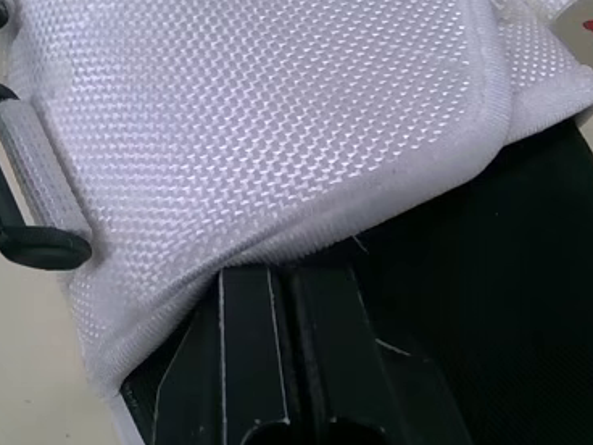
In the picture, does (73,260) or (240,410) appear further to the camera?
(73,260)

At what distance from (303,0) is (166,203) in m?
0.040

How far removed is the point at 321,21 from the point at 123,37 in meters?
0.032

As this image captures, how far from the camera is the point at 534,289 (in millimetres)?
99

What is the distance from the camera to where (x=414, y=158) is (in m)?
0.087

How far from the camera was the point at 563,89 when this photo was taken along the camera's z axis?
103mm

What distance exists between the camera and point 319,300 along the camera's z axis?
7.7 centimetres

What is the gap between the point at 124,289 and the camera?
8.8 centimetres

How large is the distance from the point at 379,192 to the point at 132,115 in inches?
1.54

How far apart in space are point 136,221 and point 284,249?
22 millimetres

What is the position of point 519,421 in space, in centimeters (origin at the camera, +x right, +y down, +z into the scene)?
(3.1, 2.8, 9.2)

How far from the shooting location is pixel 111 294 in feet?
0.295

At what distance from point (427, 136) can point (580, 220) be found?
0.034 meters

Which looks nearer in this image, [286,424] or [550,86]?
[286,424]

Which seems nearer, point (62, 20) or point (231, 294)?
point (231, 294)

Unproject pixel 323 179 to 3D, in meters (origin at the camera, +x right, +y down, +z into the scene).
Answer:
(0.003, -0.006, 0.084)

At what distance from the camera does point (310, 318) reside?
0.073 meters

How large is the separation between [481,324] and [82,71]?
0.074 metres

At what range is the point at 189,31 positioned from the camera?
0.098 meters

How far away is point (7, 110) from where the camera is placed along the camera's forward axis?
0.095m

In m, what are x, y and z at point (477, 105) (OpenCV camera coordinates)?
(0.026, -0.017, 0.093)
